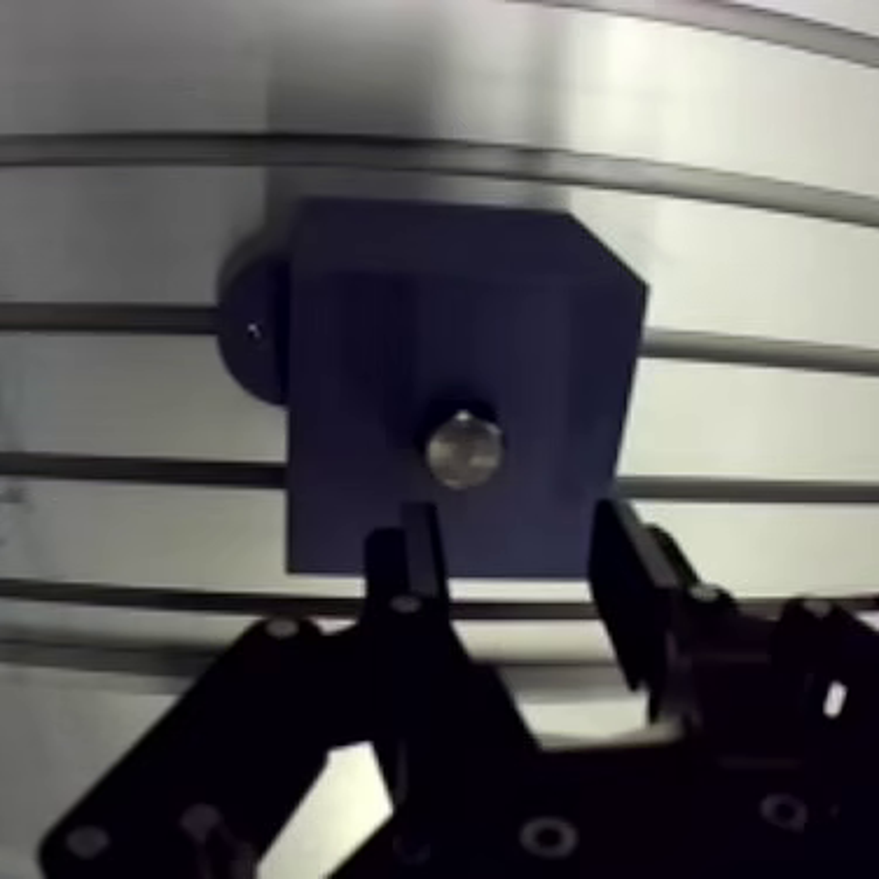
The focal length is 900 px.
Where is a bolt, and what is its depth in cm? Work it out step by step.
Position in the image: (466, 445)
Edge pixels: (435, 480), (492, 424)
Size in pixels = √((492 - 435)² + (480 - 424)²) = 80 px
True size ≈ 1.7 cm
Depth = focal length × true size / size in pixels = 900 × 1.7 / 80 = 19.1 cm
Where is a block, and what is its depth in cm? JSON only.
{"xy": [461, 305], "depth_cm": 17.9}
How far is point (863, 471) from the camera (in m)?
0.28
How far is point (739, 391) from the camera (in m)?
0.27
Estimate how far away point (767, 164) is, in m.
0.23
